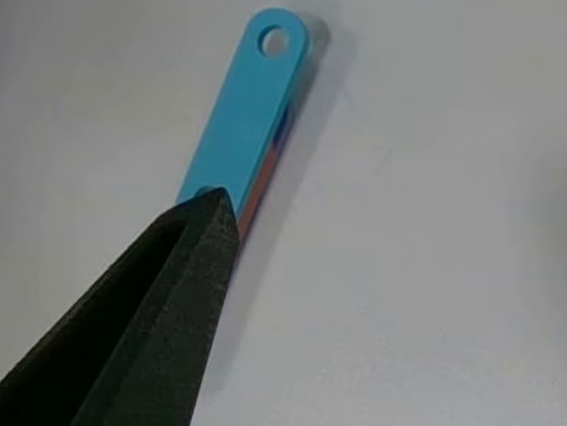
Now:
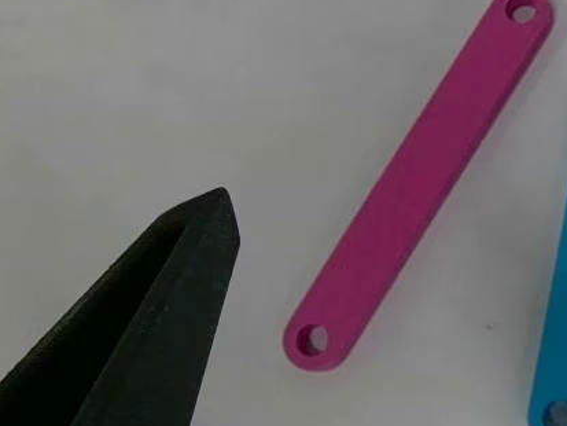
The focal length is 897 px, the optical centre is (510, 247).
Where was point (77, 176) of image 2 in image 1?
out of view
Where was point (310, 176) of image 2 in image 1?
out of view
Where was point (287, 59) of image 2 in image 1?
out of view
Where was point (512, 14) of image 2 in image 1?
out of view
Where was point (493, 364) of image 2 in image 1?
out of view
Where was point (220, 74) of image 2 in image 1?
out of view
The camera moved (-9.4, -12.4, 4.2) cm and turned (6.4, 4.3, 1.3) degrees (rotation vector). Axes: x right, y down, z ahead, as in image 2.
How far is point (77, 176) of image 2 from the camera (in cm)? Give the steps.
Same point in image 1: out of view, so can't triangulate
Depth ≈ 27.7 cm
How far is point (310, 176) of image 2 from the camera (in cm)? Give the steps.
Same point in image 1: out of view, so can't triangulate
Depth ≈ 26.6 cm
